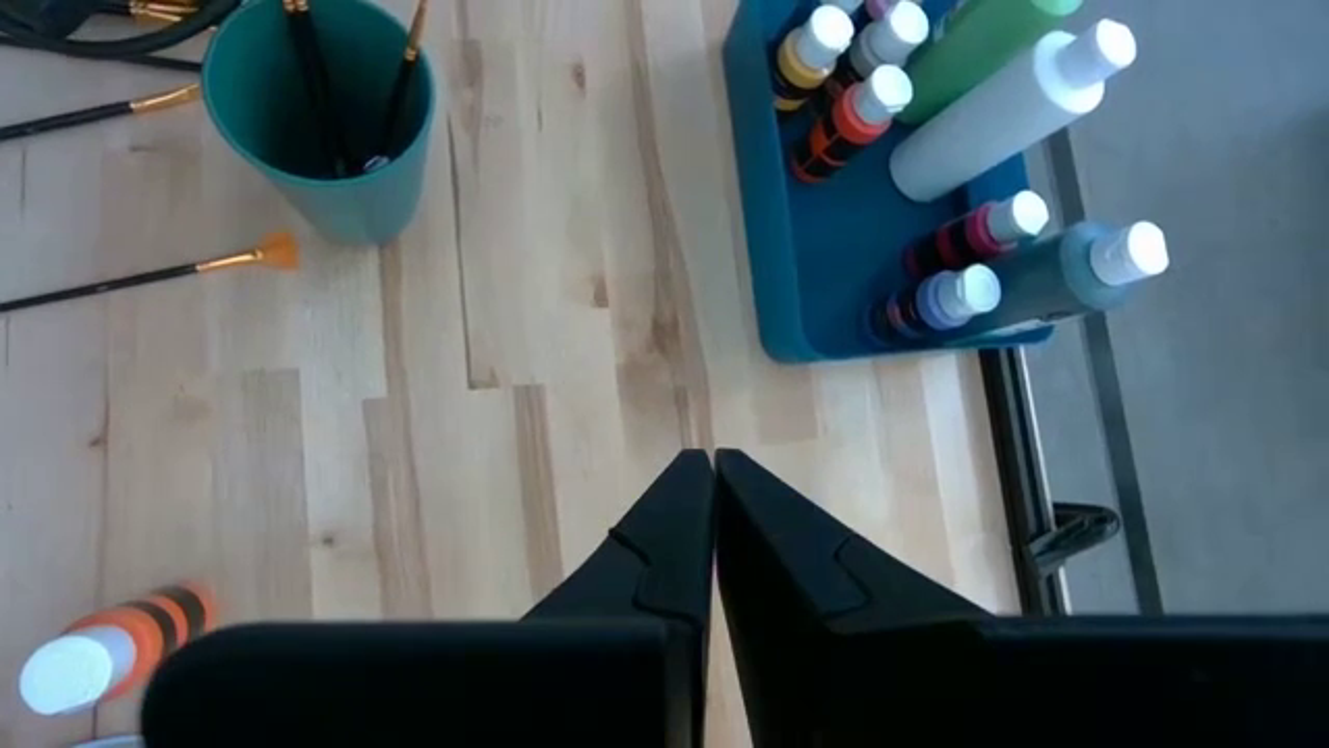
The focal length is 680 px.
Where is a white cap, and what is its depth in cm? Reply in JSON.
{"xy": [1128, 256], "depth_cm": 33.1}
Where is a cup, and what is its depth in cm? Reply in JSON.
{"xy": [358, 208], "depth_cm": 30.8}
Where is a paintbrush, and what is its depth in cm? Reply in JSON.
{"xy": [275, 252], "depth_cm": 36.7}
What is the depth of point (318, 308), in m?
0.371
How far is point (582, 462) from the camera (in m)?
0.400
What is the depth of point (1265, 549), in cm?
171.1
